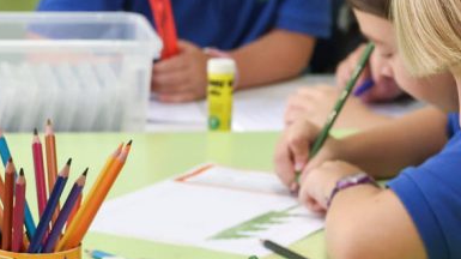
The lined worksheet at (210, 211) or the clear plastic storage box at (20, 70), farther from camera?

The clear plastic storage box

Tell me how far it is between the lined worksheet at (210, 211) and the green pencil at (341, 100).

23.6 centimeters

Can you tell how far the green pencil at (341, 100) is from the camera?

224.8 centimeters

